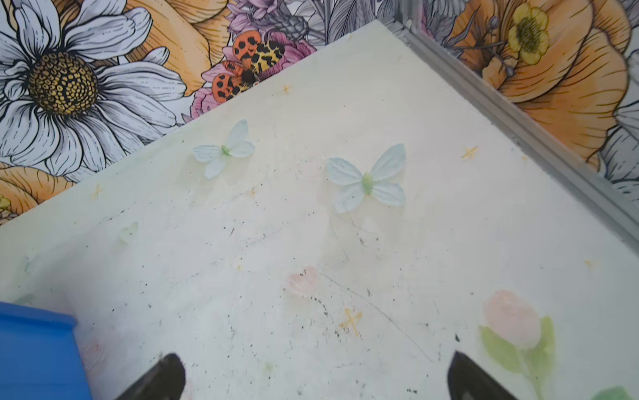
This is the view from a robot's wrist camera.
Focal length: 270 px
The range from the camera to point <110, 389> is 12 inches.
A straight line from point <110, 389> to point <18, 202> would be 18 inches long.
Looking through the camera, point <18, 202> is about 20 inches away.
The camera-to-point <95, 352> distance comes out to 13 inches.
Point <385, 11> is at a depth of 20 inches.
